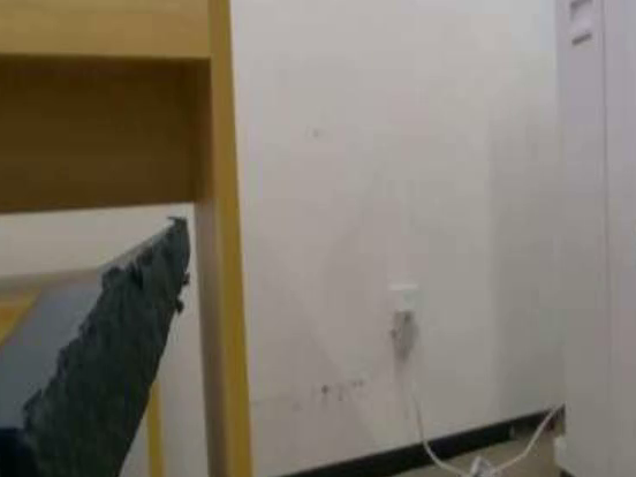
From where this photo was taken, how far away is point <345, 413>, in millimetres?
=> approx. 1434 mm
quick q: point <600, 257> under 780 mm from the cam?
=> no
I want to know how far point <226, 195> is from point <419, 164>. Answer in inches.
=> approx. 37.1 in
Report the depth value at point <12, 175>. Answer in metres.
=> approx. 0.897 m
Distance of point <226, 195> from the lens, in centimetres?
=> approx. 65.6 cm
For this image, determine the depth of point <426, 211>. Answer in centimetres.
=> approx. 151.3 cm
